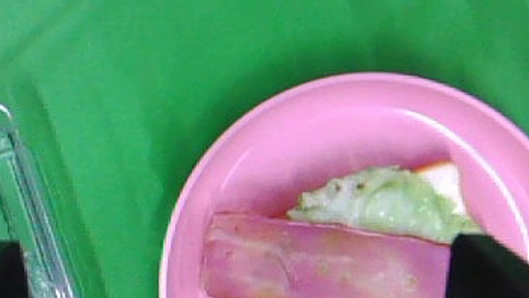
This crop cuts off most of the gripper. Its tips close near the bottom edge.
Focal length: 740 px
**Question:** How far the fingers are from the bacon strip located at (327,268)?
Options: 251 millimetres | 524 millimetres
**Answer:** 251 millimetres

